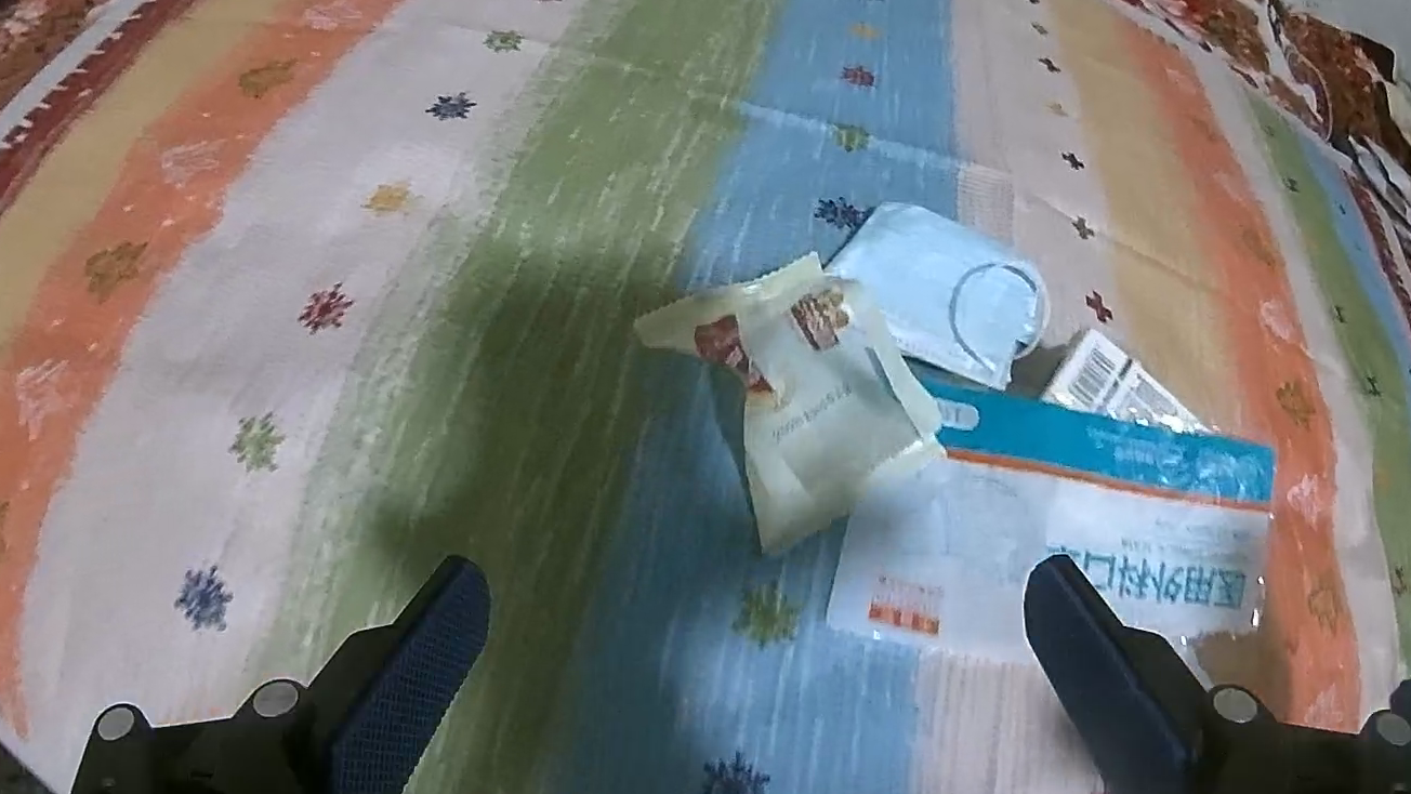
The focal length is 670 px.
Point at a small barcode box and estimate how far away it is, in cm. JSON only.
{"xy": [1112, 372], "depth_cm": 23.1}
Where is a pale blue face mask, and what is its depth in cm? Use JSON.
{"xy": [945, 295], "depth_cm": 25.6}
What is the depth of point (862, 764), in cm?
18.8
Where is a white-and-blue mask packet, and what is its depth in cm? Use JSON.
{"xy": [1070, 533], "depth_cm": 21.6}
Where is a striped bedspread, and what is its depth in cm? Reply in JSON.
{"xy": [313, 229], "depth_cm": 22.8}
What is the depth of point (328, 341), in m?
0.210
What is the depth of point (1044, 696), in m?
0.208
